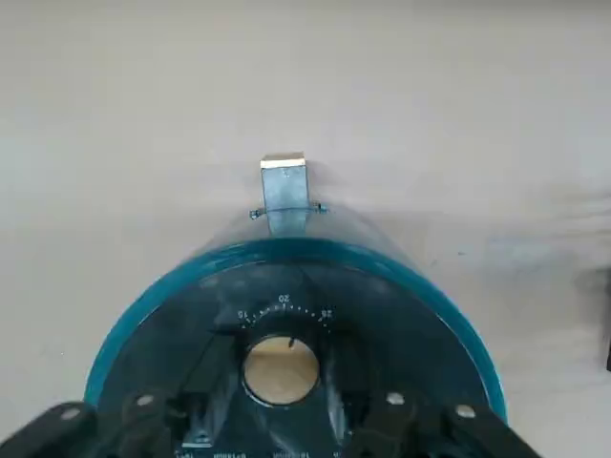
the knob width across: 3.1 cm
